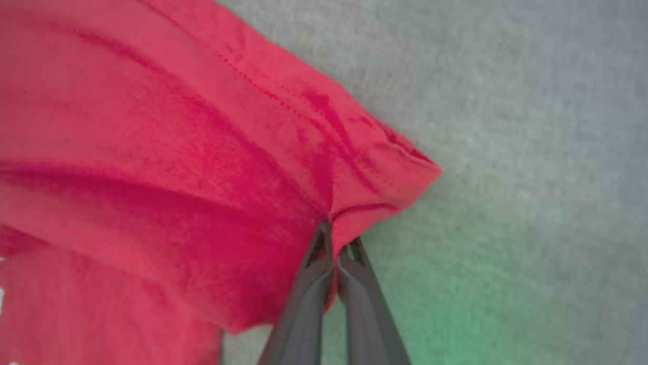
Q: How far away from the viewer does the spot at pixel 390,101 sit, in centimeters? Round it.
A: approximately 11 cm
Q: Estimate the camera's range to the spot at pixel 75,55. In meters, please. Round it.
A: approximately 0.12 m
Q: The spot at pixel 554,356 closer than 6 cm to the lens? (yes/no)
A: no
